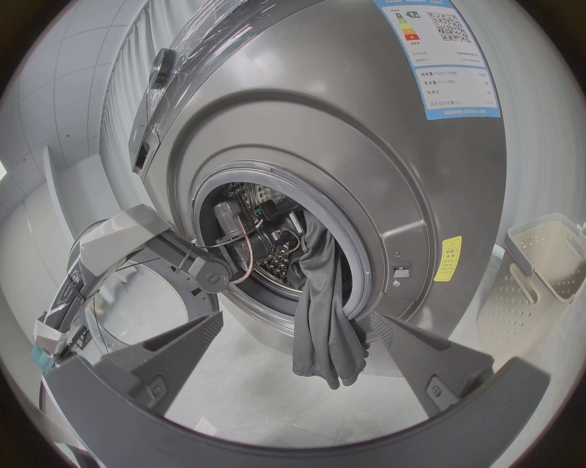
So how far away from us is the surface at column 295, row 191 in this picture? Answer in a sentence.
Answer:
Judging by eye, the surface at column 295, row 191 is 14.7cm from the camera.
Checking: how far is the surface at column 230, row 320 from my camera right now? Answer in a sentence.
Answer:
Relative to the camera, the surface at column 230, row 320 sits at a depth of 76.7cm.
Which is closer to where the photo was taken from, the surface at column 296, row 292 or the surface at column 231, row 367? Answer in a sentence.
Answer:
Measured from the camera, the closer of the surface at column 296, row 292 and the surface at column 231, row 367 is the surface at column 296, row 292.
